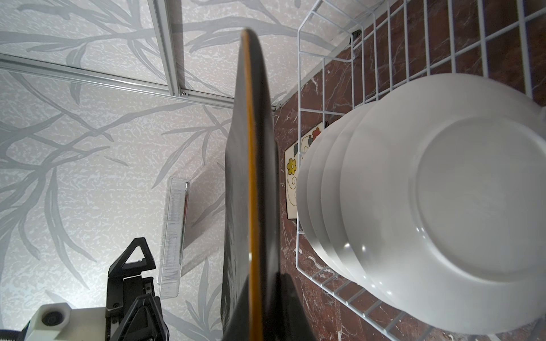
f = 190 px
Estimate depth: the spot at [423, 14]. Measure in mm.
The spot at [423, 14] sits about 280 millimetres away.
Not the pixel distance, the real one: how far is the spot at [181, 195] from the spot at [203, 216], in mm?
About 165 millimetres, straight-line.
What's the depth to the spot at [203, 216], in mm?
It's about 754 millimetres away.
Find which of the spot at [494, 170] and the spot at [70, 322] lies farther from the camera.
The spot at [70, 322] lies farther out.
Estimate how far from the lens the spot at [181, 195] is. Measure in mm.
619 millimetres.
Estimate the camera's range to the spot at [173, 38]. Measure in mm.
483 millimetres or so.
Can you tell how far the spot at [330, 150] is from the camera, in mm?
Depth: 190 millimetres.
